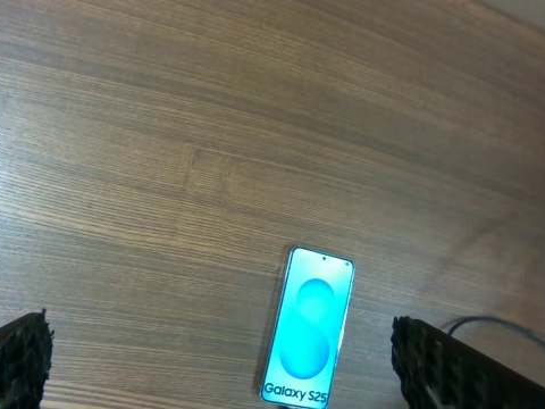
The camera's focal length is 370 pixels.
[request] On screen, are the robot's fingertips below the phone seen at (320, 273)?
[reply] Yes
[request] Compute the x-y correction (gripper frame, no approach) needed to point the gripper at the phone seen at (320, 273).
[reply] Right 9.0 cm / down 14.5 cm
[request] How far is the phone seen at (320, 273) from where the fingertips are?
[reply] About 28.1 cm
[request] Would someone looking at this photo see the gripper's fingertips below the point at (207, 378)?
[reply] No
